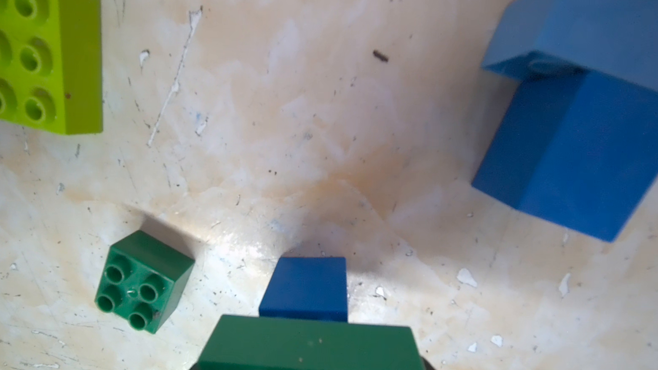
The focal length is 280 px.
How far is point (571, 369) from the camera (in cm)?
13.5
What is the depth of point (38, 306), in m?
0.162
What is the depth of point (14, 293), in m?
0.162
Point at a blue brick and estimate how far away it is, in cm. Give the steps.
Pixel: (307, 291)
Opposite edges: (266, 289), (346, 289)
Span in pixels = 346 - 266 = 80 px
Physical span: about 3.1 cm
Distance from the camera = focal length * physical span / span in pixels = 280 * 3.1 / 80 = 10.8 cm
